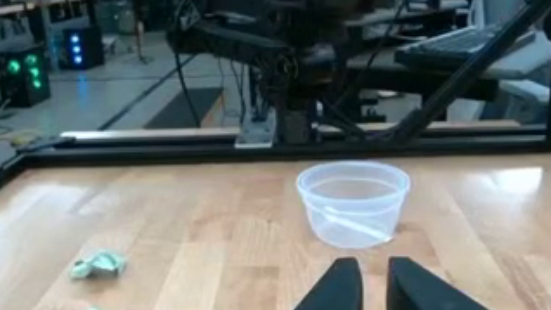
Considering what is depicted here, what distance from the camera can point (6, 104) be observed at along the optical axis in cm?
420.6

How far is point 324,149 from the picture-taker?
748 millimetres

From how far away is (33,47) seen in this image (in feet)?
14.028

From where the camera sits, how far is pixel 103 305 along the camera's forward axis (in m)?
0.447

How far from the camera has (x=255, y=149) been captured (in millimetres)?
758

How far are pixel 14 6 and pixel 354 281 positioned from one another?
4.540 m

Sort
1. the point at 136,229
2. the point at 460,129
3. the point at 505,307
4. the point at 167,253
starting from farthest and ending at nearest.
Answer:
the point at 460,129, the point at 136,229, the point at 167,253, the point at 505,307

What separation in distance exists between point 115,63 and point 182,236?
17.123 ft

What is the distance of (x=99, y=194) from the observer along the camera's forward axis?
26.75 inches

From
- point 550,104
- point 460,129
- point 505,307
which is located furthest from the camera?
point 460,129

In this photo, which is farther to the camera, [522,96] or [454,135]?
[522,96]

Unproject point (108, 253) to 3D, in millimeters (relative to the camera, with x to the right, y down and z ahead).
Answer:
(-149, 89, 514)

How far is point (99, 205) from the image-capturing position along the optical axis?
2.130 ft

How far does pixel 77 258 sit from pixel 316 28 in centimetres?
37.7

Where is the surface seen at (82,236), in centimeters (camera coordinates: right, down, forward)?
(-19.1, 8.2, 57.1)

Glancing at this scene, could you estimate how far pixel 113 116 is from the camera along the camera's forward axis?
12.207 ft

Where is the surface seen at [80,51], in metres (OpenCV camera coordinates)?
(-1.619, -0.865, 4.852)

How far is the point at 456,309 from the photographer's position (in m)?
0.078

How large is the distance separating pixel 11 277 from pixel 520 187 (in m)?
0.528

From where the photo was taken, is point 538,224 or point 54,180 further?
point 54,180

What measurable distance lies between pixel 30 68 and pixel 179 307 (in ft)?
13.972

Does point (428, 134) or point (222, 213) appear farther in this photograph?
point (428, 134)

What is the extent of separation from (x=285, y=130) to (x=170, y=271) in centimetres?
31.9
